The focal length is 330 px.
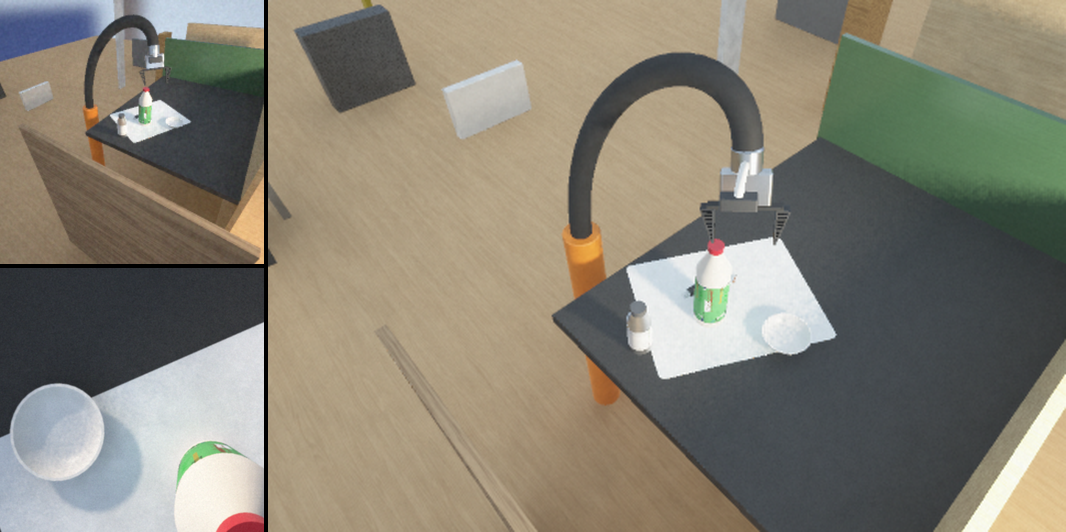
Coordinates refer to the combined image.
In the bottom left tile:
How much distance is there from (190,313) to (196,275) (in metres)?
0.043

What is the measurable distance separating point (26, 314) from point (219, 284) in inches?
8.57

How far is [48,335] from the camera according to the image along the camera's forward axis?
37.2cm

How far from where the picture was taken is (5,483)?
37.0 cm

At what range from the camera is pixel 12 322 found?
38.0cm

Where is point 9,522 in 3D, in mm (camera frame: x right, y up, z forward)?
(-132, -132, 367)

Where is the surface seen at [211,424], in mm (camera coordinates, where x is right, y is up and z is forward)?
(84, -26, 338)

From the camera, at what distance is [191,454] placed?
0.272 meters

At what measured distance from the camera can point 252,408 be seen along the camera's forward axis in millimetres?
332

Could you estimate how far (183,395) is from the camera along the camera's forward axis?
34.4cm

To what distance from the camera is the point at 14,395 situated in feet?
1.229

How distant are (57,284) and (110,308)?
0.222 ft

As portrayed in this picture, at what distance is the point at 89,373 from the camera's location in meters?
0.363
